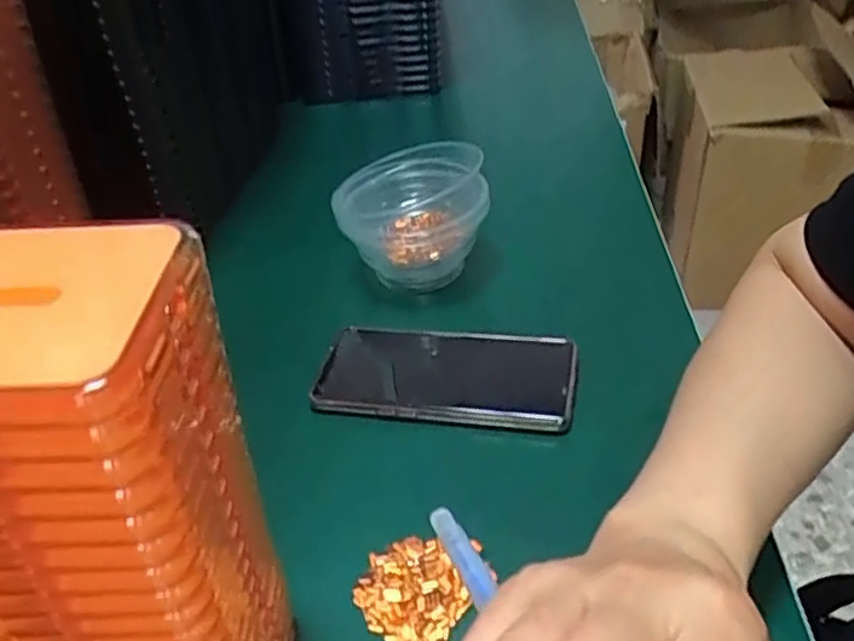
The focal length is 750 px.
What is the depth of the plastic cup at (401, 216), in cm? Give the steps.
Edges: (331, 207), (490, 207)
Physical span ≈ 11.9 cm
Apparent span = 490 - 331 = 159 px
Depth = focal length × physical span / apparent span = 750 × 11.9 / 159 = 56.1 cm
